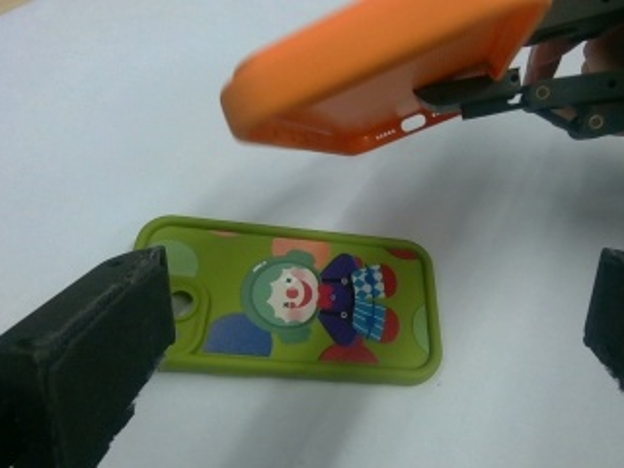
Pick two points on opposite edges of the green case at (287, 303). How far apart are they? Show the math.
Real span ≈ 7.5 cm
Edge pixels: (284, 375), (292, 229)
Span in pixels = √((292 - 284)² + (375 - 229)²) = 146 px
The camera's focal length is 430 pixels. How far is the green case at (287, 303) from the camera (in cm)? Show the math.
Depth = focal length · real span / span in pixels = 430 · 7.5 / 146 = 22.1 cm
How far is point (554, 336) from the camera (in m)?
0.231
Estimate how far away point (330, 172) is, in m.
0.268
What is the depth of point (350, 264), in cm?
22.2
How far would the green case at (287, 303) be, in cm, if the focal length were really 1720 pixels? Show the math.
Depth = focal length · real span / span in pixels = 1720 · 7.5 / 146 = 88.4 cm
